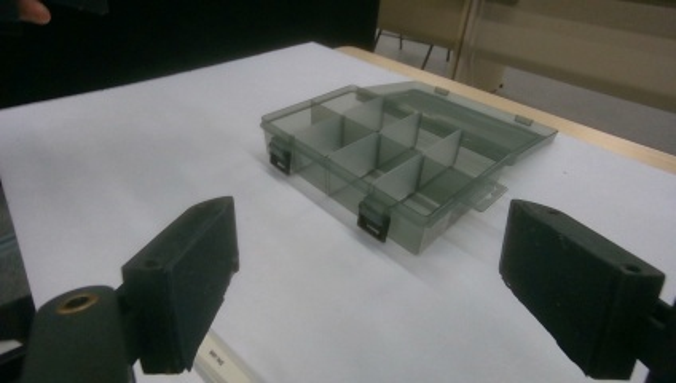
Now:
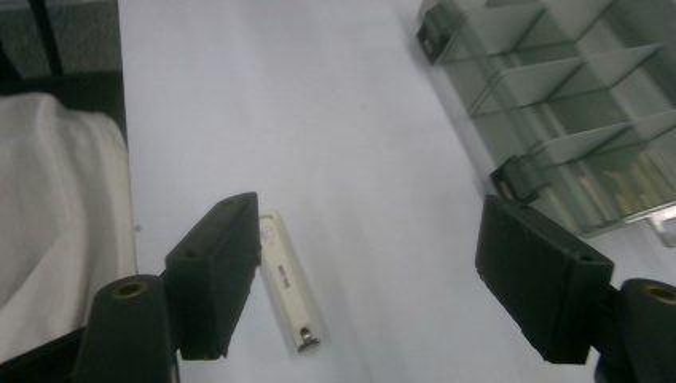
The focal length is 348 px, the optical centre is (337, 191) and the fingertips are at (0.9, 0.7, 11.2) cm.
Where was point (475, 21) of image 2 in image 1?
[302, 137]
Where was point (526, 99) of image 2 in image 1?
[362, 170]
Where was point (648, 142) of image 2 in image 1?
[453, 167]
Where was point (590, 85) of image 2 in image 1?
[399, 148]
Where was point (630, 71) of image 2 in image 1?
[416, 132]
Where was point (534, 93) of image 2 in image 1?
[364, 164]
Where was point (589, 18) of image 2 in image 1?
[377, 114]
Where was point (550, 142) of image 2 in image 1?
[377, 181]
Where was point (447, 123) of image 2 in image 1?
[314, 206]
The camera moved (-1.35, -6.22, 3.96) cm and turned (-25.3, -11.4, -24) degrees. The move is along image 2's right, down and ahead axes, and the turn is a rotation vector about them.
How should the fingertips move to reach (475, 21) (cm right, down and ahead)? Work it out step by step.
Same point in image 1: (302, 137)
Lens distortion: small
Without the rotation = (302, 137) rotated by (25.3, 11.4, 24) degrees = (438, -38)
Shift in y = -38 - 21 = -59 px
Pixels from centre = -38 - 191 = -229 px
Depth = (focal length * move down - pixels from centre * move ahead) / shift = (348 * (-6.22) - (-229) * 3.96) / (-59) = (-2164.56 - (-906.84)) / (-59) = -1257.72 / (-59) = 21.3 cm
Right of the camera = (x - centre x) * depth / focal length = (475 - 337) * 21.3 / 348 = 8.4 cm
Down from the camera = (y - centre y) * depth / focal length = (21 - 191) * 21.3 / 348 = -10.4 cm
Offset = (right, down, depth) - fingertips = (8.4, -10.4, 21.3) - (0.9, 0.7, 11.2) = (7.5, -11.1, 10.1) cm
Between the fingers? no
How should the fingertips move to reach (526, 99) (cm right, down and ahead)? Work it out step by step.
Same point in image 1: (362, 170)
Lens distortion: small
Without the rotation = (362, 170) rotated by (25.3, 11.4, 24) degrees = (484, 32)
Shift in y = 32 - 99 = -67 px
Pixels from centre = 32 - 191 = -159 px
Depth = (focal length * move down - pixels from centre * move ahead) / shift = (348 * (-6.22) - (-159) * 3.96) / (-67) = (-2164.56 - (-629.64)) / (-67) = -1534.92 / (-67) = 22.9 cm
Right of the camera = (x - centre x) * depth / focal length = (526 - 337) * 22.9 / 348 = 12.4 cm
Down from the camera = (y - centre y) * depth / focal length = (99 - 191) * 22.9 / 348 = -6.1 cm
Offset = (right, down, depth) - fingertips = (12.4, -6.1, 22.9) - (0.9, 0.7, 11.2) = (11.5, -6.8, 11.7) cm
Between the fingers? no
